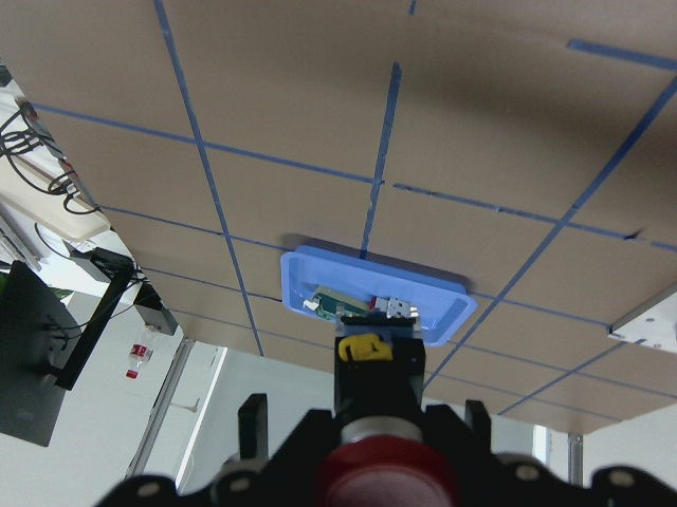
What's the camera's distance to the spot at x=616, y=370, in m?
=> About 0.947 m
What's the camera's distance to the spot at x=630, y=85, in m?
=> About 0.426 m
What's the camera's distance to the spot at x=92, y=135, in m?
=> About 0.681 m
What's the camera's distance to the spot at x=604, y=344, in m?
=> About 0.863 m
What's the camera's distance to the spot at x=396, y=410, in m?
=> About 0.145 m
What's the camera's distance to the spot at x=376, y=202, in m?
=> About 0.661 m
